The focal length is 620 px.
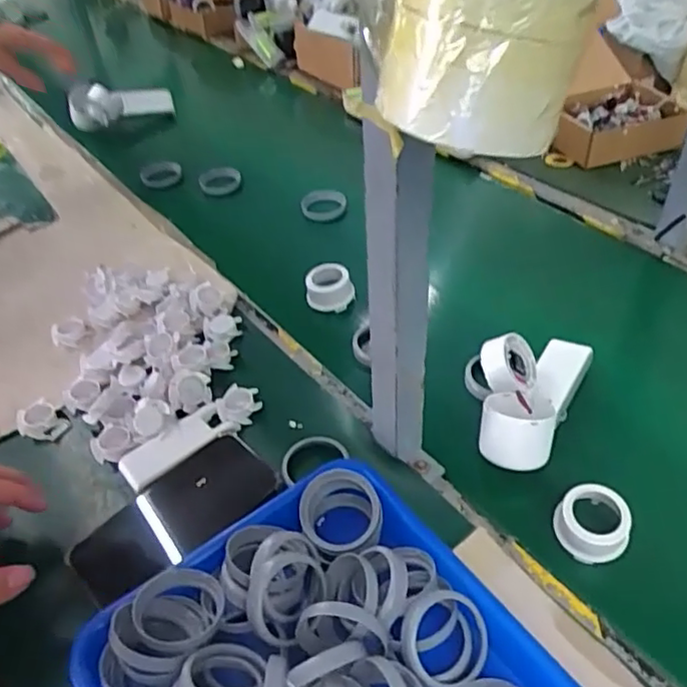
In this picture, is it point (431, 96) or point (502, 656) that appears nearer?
point (431, 96)

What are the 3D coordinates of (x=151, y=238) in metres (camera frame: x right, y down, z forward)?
(-0.260, -0.142, 0.845)

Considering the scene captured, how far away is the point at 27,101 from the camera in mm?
1241

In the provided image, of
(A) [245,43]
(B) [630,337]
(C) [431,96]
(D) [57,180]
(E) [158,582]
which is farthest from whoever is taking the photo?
(A) [245,43]

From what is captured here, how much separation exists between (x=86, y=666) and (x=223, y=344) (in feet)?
1.074

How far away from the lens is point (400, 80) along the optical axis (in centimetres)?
25.5

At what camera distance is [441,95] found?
0.246 metres

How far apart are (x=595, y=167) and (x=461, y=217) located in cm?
20.8

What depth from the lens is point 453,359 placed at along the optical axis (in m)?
1.080

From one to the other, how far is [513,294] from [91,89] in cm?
80.4

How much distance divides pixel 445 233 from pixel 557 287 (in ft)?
0.766

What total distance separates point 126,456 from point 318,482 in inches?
7.47

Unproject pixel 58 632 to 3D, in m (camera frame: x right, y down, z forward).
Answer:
(-0.215, 0.218, 0.472)

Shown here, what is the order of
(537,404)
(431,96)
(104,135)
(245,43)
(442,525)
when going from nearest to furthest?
(431,96), (442,525), (537,404), (104,135), (245,43)

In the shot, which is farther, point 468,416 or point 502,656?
point 468,416

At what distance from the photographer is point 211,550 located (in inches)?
18.13

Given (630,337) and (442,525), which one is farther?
(630,337)

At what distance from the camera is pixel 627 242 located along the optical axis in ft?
2.521

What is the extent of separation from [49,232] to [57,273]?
0.078m

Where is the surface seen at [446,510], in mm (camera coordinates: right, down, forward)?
(82, 133, 497)

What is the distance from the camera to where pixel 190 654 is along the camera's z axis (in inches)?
15.44

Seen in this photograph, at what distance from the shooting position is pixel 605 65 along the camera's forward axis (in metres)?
0.953

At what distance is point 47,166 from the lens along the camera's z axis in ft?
3.453
